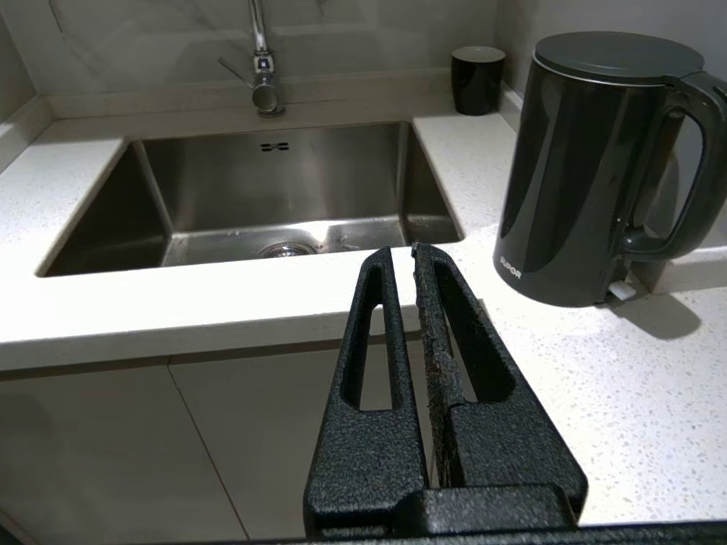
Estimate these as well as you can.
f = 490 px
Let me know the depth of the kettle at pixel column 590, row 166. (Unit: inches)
14.1
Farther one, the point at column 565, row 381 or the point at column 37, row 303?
point at column 37, row 303
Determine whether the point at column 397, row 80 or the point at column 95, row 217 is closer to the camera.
point at column 95, row 217
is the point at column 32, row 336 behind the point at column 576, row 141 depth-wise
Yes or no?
yes
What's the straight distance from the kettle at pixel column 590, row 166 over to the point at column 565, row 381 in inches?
6.5
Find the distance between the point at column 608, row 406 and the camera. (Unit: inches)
14.4
